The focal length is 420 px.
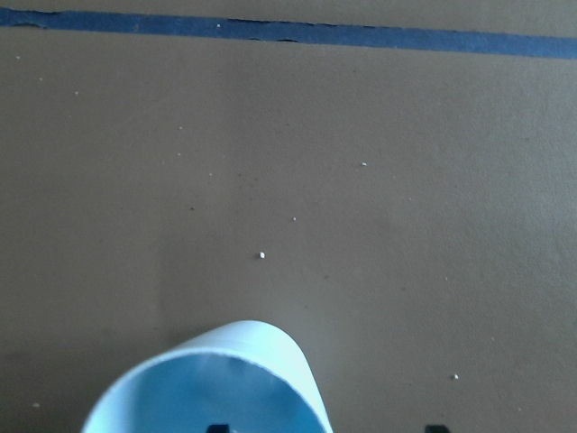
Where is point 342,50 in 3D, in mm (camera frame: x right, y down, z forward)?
(25, -79, 201)

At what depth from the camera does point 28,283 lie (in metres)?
0.207

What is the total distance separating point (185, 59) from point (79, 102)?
57 millimetres

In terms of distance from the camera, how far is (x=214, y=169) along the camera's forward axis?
0.668ft

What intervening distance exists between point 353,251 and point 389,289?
2.4 cm

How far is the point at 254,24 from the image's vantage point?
204 millimetres

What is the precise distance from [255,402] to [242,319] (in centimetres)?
3.9

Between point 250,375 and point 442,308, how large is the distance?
3.78 inches

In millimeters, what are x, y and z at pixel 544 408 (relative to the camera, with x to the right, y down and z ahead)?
(118, 89, 192)

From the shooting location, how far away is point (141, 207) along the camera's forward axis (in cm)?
20.5

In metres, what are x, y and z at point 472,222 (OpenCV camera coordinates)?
(0.086, 0.003, 0.196)

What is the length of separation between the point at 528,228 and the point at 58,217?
22.7cm

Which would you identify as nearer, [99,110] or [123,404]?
[123,404]

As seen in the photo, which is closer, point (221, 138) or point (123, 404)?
point (123, 404)

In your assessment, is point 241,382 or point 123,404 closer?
point 123,404

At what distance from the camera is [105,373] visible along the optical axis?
0.204 m

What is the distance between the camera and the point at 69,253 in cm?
20.7

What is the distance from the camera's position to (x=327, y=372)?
0.198 m

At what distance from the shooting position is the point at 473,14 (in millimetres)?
198

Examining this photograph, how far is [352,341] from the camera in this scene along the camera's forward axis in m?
0.198

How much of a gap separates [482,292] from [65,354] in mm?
204
